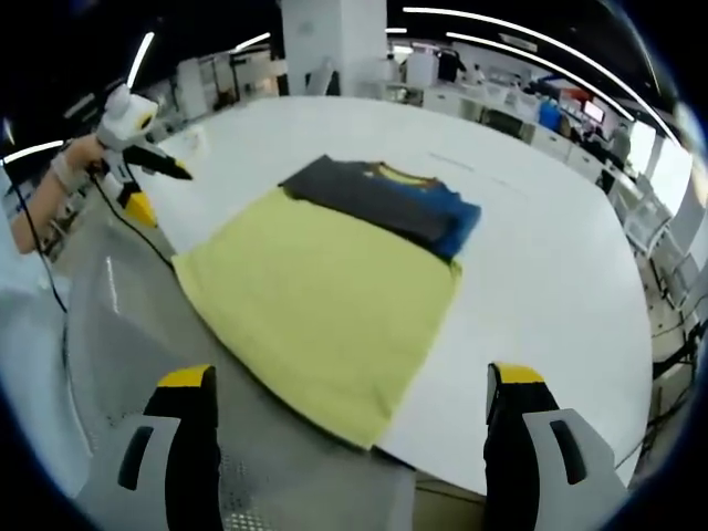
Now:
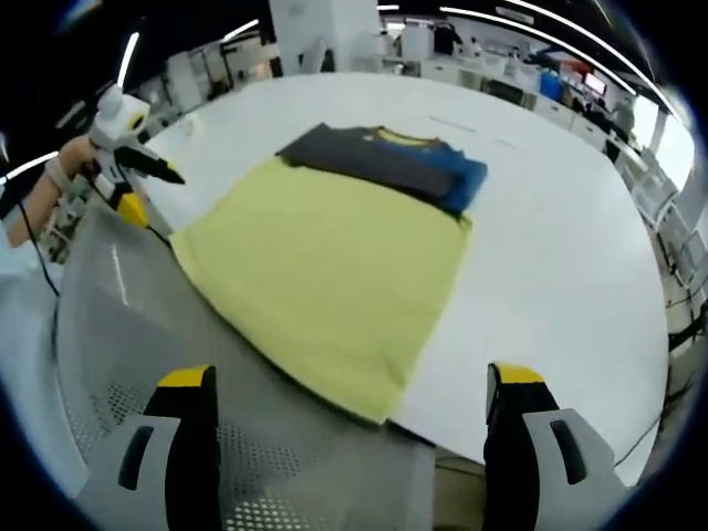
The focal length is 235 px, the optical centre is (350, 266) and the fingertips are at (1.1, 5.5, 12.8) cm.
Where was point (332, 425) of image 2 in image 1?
[322, 447]
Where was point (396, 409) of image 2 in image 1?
[382, 437]
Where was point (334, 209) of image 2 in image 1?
[332, 248]
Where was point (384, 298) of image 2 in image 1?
[375, 337]
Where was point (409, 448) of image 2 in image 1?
[393, 471]
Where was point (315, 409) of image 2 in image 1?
[307, 433]
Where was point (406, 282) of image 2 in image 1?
[397, 324]
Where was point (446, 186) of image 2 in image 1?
[440, 230]
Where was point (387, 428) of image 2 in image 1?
[373, 453]
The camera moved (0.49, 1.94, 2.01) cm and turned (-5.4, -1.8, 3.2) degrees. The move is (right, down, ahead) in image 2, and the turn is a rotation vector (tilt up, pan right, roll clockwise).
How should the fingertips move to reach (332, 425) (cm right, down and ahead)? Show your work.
In image 1: (322, 447)
Lens distortion: too large to triangulate
Depth: about 15.5 cm
Right of the camera: about -1.4 cm
Down from the camera: about 12.6 cm
From the fingertips = (right, down, depth) - fingertips = (-1.4, 12.6, 15.5) - (1.1, 5.5, 12.8) = (-2.5, 7.1, 2.7) cm
Between the fingers? no
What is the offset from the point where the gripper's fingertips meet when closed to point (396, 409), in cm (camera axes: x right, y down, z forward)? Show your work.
In image 1: (382, 437)
Lens distortion: too large to triangulate
Depth: about 15.6 cm
Right of the camera: about 3.6 cm
Down from the camera: about 11.2 cm
From the fingertips = (right, down, depth) - fingertips = (3.6, 11.2, 15.6) - (1.1, 5.5, 12.8) = (2.5, 5.7, 2.8) cm
Between the fingers? no
